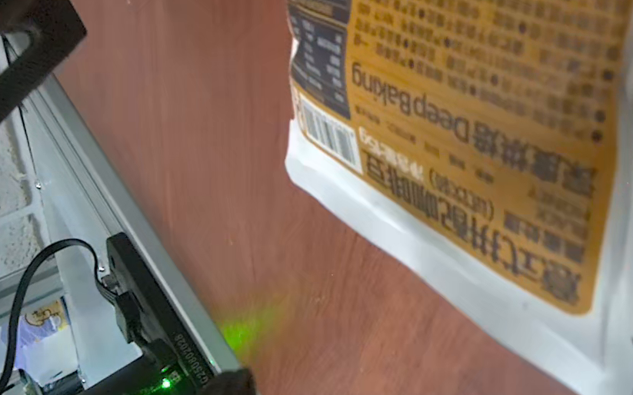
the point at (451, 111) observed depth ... 3.1 in
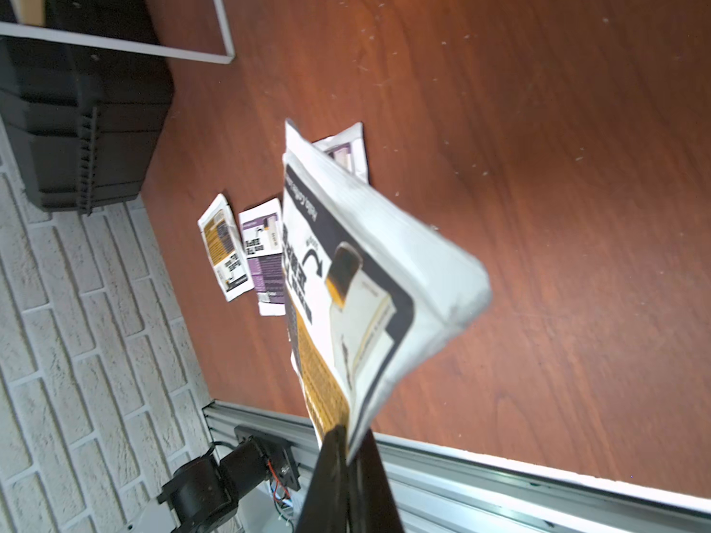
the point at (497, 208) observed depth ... 7.3 in
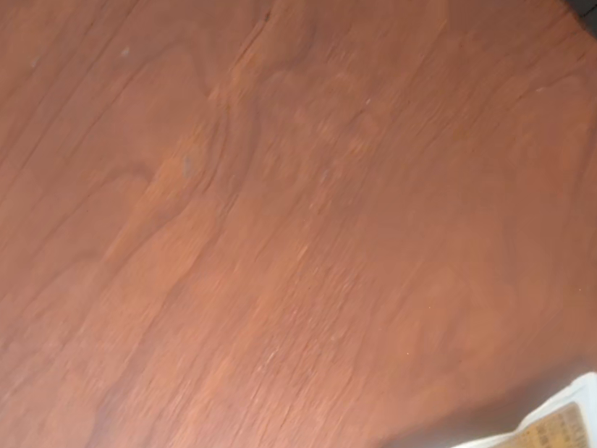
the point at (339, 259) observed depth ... 8.5 in
